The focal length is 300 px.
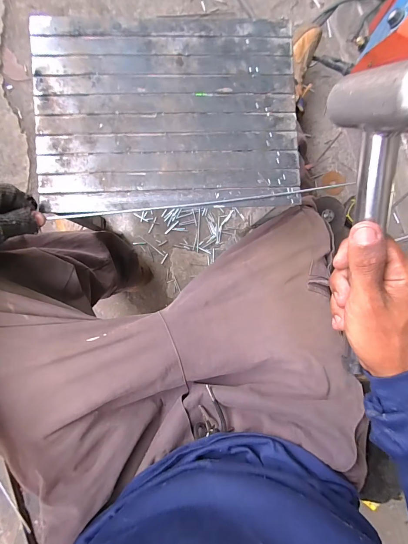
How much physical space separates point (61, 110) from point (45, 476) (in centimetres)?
43.2

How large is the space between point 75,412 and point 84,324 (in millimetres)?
96

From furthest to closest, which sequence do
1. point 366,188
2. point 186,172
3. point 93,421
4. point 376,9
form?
point 376,9 > point 186,172 > point 93,421 > point 366,188

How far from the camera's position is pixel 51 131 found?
390 millimetres

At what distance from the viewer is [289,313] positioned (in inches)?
16.86

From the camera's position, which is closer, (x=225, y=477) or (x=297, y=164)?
(x=225, y=477)

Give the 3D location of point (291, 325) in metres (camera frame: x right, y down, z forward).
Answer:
(0.122, 0.075, 0.421)

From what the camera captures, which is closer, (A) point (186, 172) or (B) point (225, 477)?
(B) point (225, 477)

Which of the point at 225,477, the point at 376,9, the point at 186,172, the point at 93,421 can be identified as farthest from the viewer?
the point at 376,9

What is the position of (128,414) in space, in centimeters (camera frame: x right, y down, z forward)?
(-9.1, 17.1, 36.1)

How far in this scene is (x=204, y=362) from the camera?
37.6cm

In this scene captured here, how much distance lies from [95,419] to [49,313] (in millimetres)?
131

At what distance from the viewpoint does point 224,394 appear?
374 mm

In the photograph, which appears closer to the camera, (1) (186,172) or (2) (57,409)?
(2) (57,409)

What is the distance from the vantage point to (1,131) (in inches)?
29.78

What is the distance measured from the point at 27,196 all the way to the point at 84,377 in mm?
226

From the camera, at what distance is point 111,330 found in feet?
1.19

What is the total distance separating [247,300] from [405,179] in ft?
2.06

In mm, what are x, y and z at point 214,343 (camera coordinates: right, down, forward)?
(14, 92, 385)

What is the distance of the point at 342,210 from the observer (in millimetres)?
724

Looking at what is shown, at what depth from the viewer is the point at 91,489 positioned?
31.9cm

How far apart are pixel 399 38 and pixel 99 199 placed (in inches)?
23.62

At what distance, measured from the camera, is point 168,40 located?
39.9cm
